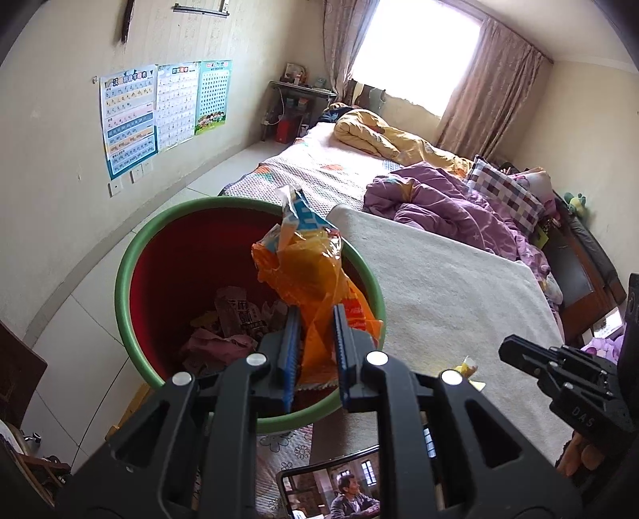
Taking depth into account, what's the distance between the spot at pixel (x=303, y=208) and the spot at pixel (x=211, y=283)?
(A) 6 centimetres
(B) 12 centimetres
(C) 26 centimetres
C
Range to the spot at pixel (x=201, y=133)?
(A) 83 centimetres
(B) 161 centimetres
(C) 43 centimetres
B
Let me know the depth of the spot at pixel (x=430, y=108).
(A) 108 centimetres
(B) 158 centimetres
(C) 337 centimetres
(D) 231 centimetres
D
